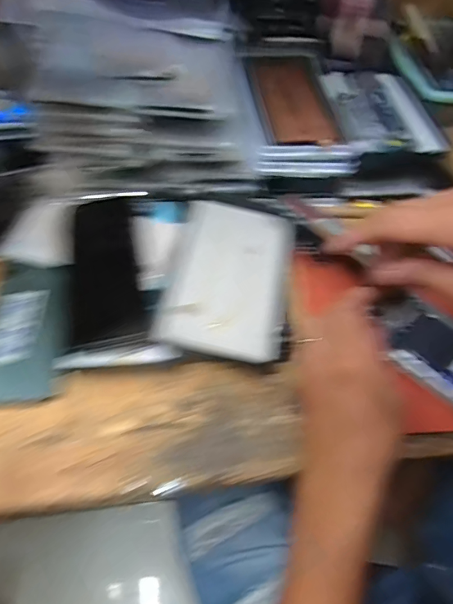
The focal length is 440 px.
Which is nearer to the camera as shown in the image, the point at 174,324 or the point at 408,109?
the point at 174,324

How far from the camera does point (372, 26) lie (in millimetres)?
526

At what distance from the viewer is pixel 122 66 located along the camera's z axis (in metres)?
0.39

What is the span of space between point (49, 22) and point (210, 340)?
33.2 centimetres

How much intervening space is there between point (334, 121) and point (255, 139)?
0.10 metres

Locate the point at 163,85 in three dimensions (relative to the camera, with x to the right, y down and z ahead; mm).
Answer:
(-57, -196, 391)

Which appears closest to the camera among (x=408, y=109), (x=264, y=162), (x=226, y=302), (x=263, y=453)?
(x=263, y=453)

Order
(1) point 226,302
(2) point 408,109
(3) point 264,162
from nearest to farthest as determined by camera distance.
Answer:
(1) point 226,302
(3) point 264,162
(2) point 408,109

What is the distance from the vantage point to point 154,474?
1.113 feet

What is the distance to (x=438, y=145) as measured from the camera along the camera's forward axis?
471 millimetres

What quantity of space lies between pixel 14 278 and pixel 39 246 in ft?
0.13

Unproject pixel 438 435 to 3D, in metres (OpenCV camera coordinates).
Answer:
(0.174, 0.109, 0.359)

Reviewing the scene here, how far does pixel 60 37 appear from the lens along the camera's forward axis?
15.68 inches

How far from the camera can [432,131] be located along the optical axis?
0.48 m

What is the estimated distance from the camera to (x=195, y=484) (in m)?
0.34

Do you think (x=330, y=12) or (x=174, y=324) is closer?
(x=174, y=324)

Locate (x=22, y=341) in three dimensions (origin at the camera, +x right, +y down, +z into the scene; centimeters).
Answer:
(-17.9, 3.5, 38.1)

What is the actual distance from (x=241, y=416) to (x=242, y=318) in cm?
8.2

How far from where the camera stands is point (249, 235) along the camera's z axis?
0.41m

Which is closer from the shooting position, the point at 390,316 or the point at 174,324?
the point at 174,324

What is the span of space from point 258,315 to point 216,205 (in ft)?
0.41

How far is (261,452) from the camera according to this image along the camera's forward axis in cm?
34.7

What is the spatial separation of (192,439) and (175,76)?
322 millimetres
